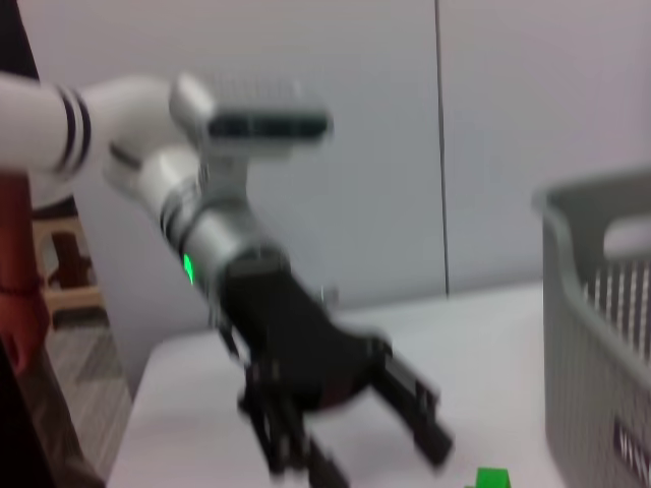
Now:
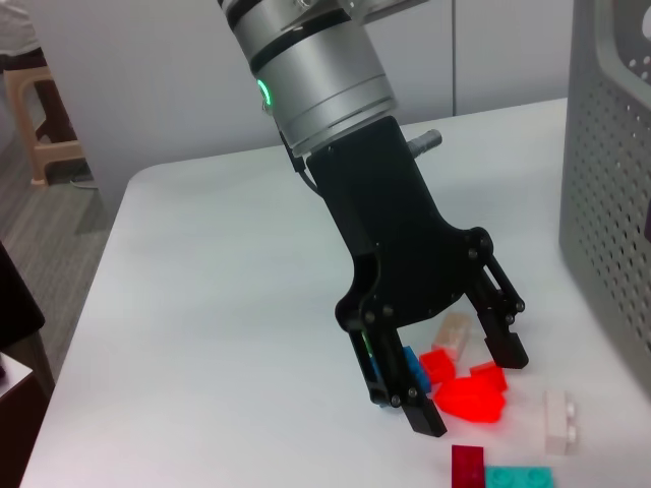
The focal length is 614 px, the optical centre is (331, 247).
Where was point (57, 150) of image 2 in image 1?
[67, 297]
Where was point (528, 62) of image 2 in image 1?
[512, 249]
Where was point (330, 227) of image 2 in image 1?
hidden
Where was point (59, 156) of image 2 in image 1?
[68, 303]
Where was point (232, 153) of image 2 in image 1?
hidden
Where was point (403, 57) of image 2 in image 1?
[401, 244]
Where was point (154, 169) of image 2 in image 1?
[174, 340]
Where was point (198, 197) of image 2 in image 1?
[216, 370]
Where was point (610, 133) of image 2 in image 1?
[579, 344]
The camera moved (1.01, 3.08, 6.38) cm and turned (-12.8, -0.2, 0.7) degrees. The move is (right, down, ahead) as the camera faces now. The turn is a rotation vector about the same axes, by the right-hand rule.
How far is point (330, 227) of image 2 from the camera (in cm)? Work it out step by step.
Match in image 1: hidden, so can't triangulate
Estimated depth ≈ 51.1 cm
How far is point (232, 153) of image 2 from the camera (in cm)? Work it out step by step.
Match in image 1: hidden, so can't triangulate
Estimated depth ≈ 67.0 cm
